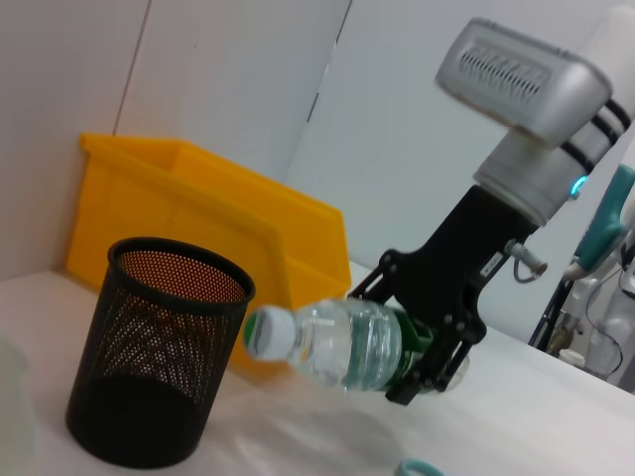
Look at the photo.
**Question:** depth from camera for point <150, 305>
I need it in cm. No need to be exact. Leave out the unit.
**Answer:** 30

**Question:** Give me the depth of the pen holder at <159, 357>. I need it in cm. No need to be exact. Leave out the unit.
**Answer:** 32

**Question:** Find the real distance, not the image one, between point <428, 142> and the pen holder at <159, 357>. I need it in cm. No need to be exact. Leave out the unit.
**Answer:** 59

